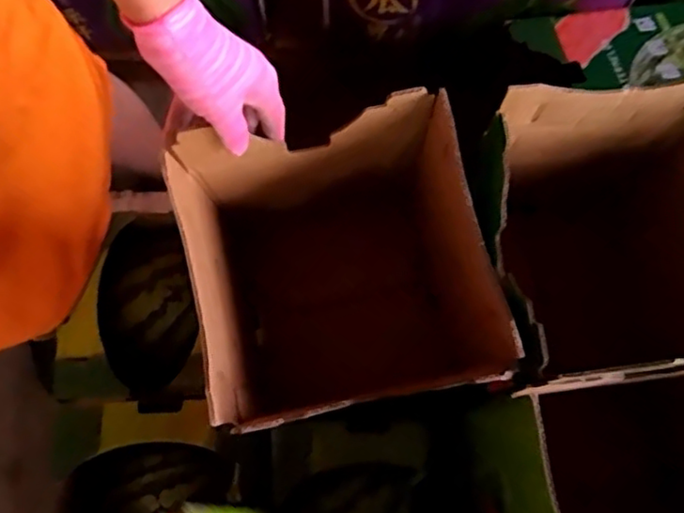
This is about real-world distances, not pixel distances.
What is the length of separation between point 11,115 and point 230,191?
22.8cm

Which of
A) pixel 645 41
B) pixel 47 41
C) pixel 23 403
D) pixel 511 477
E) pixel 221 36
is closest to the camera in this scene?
pixel 221 36

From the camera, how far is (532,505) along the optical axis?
504mm

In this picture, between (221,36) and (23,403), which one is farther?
(23,403)

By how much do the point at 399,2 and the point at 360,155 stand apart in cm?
43.5

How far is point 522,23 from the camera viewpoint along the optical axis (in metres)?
0.888

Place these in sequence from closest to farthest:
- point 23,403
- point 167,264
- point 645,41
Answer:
point 167,264, point 645,41, point 23,403

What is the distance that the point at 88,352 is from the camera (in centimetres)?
73.3

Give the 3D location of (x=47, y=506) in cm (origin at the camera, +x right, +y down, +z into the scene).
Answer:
(-48.1, 40.9, 104.7)

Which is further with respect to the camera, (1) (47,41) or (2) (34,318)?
(2) (34,318)

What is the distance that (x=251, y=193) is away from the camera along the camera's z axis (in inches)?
23.67

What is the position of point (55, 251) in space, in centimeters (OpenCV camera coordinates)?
(-31.8, -0.6, 71.4)

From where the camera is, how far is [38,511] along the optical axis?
1.044m

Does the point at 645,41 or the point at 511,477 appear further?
the point at 645,41

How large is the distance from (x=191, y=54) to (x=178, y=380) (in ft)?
1.438

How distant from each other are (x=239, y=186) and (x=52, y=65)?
0.775ft

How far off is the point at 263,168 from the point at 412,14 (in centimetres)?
51.9

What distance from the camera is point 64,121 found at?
67.1 cm

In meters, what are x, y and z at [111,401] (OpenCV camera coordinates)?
(-0.265, 0.167, 0.737)

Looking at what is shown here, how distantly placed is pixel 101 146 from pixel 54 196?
79 mm

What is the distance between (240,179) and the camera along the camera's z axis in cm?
56.7

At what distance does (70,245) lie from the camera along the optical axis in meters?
0.730

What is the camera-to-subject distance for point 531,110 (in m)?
0.511
